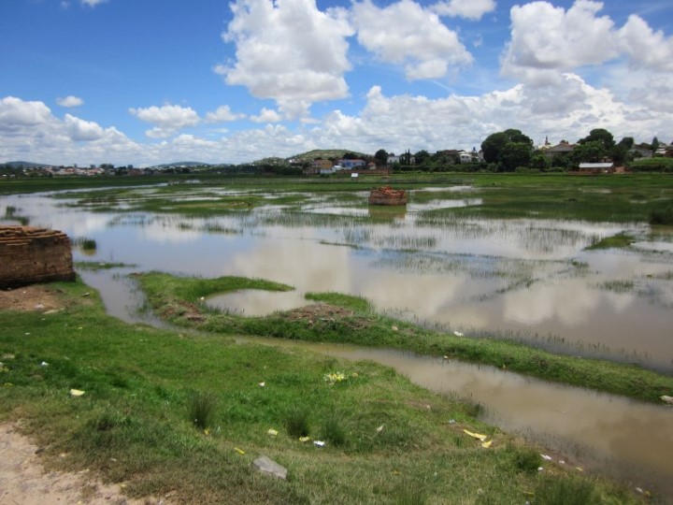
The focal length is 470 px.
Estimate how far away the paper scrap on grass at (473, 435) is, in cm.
676.2
